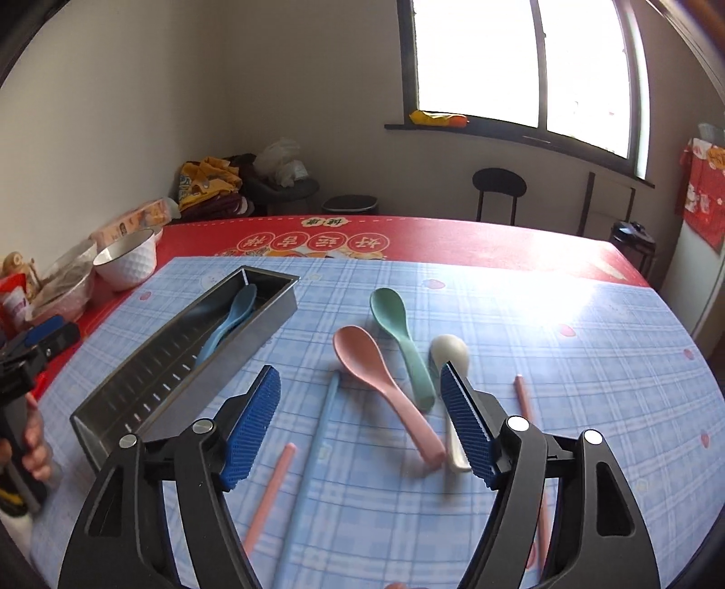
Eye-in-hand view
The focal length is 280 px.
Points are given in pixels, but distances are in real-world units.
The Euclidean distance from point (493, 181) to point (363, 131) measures 60.4cm.
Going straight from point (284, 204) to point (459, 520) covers 121.4cm.
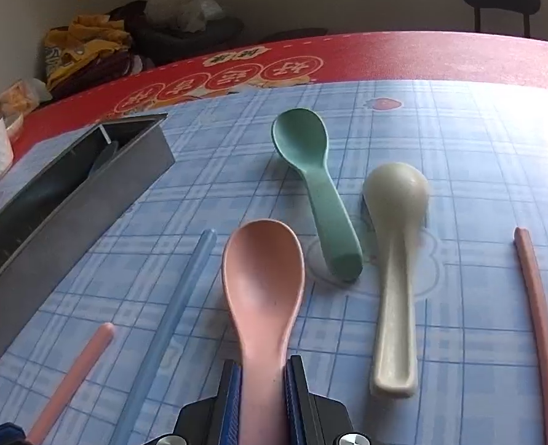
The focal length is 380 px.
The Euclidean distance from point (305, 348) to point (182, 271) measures 8.4cm.
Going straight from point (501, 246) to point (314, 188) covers 9.8cm.
